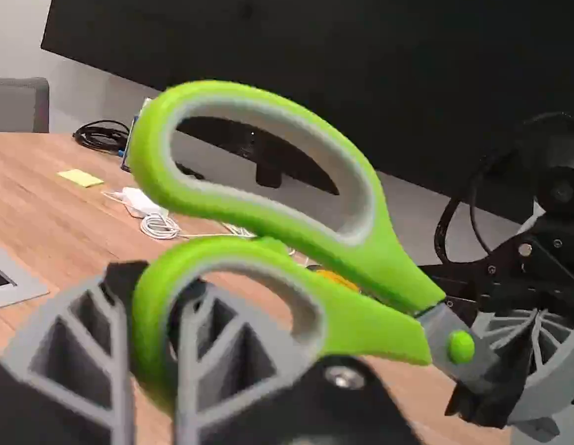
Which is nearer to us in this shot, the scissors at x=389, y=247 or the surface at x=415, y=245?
The scissors at x=389, y=247 is nearer the lens.
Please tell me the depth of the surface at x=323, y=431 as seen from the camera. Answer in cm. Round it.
It's roughly 7 cm from the lens.
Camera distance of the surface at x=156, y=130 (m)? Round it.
About 0.09 m.
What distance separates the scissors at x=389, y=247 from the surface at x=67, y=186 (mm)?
roughly 873 mm
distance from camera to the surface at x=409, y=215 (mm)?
Maybe 1136 mm.
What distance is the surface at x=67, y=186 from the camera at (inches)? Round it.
About 35 in.
